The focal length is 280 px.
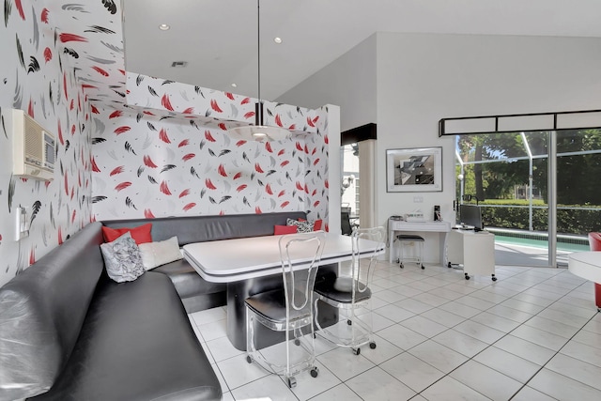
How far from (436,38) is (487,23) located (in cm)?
74

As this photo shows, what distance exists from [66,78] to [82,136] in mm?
799

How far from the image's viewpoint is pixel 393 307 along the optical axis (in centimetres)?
302

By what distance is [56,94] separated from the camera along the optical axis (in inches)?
79.0

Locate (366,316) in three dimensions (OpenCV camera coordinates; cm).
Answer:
(68, 119, 284)

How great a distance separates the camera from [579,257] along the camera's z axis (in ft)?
4.85

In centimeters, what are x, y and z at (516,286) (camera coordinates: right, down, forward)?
(286, 115, 368)

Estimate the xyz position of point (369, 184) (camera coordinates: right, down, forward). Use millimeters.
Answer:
(1258, -291, 5059)

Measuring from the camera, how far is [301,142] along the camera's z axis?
4.93 m

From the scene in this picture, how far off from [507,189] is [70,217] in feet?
20.1

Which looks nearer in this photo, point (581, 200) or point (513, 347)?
point (513, 347)

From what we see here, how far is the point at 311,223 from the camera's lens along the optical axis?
412 centimetres

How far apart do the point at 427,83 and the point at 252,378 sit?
197 inches

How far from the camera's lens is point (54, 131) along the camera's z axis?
200 centimetres

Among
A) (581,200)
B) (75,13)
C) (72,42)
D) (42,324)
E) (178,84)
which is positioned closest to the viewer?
(42,324)

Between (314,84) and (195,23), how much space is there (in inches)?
114

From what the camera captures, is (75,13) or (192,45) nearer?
(75,13)

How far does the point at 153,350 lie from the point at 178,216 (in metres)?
2.83

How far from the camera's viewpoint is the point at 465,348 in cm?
221

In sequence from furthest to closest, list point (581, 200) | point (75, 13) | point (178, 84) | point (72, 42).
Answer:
point (581, 200)
point (178, 84)
point (72, 42)
point (75, 13)

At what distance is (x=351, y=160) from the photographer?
5816mm

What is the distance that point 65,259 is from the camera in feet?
5.03

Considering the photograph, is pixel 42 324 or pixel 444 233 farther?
pixel 444 233
